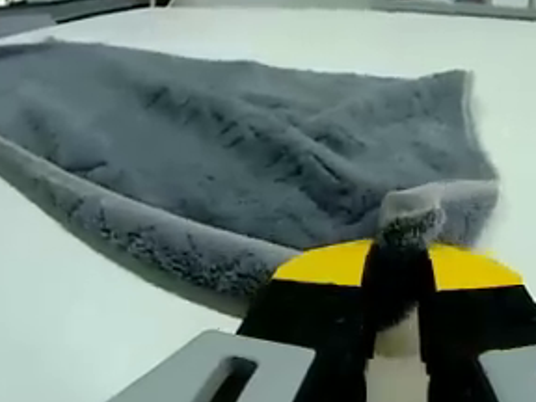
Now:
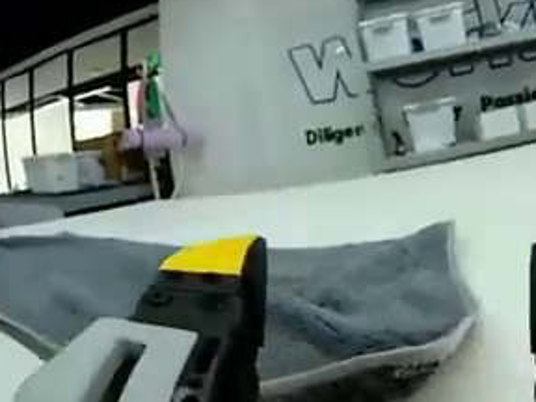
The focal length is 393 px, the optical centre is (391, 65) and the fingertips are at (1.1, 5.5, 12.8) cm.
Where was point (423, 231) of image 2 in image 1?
[437, 77]
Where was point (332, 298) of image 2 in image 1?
[332, 135]
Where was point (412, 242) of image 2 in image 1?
[425, 87]
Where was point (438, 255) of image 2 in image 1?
[452, 109]
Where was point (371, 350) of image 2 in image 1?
[372, 211]
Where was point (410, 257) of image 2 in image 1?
[421, 103]
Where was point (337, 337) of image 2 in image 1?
[339, 187]
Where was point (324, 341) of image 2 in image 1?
[323, 190]
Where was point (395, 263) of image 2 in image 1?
[405, 107]
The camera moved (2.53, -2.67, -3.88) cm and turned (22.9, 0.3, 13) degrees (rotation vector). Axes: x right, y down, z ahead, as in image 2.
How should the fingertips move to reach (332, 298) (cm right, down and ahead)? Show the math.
Match in image 1: (332, 135)
Lens distortion: too large to triangulate
Depth ≈ 25.2 cm
Right of the camera ≈ -4.4 cm
Down from the camera ≈ 17.3 cm
Offset = (right, down, depth) - fingertips = (-4.4, 17.3, 25.2) - (1.1, 5.5, 12.8) = (-5.5, 11.8, 12.4) cm
Would the fingertips close on that exact spot? no
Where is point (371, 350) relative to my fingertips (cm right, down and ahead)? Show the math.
Match in image 1: (372, 211)
Lens distortion: too large to triangulate
Depth ≈ 17.0 cm
Right of the camera ≈ -1.1 cm
Down from the camera ≈ 15.3 cm
Offset = (right, down, depth) - fingertips = (-1.1, 15.3, 17.0) - (1.1, 5.5, 12.8) = (-2.2, 9.8, 4.2) cm
Would the fingertips close on that exact spot? no
